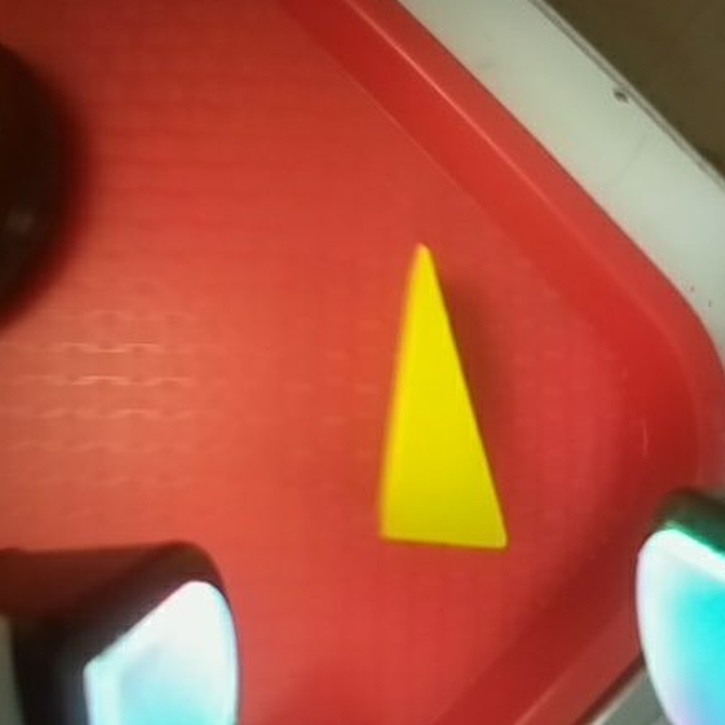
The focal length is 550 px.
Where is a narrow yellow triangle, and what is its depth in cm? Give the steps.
Position in the image: (438, 490)
Edges: (442, 304), (442, 543)
Apparent size = 543 - 304 = 239 px
Real size ≈ 4.8 cm
Depth = focal length × real size / apparent size = 550 × 4.8 / 239 = 11.0 cm
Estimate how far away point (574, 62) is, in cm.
15.4
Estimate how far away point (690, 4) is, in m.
0.135
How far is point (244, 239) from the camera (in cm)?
13.9
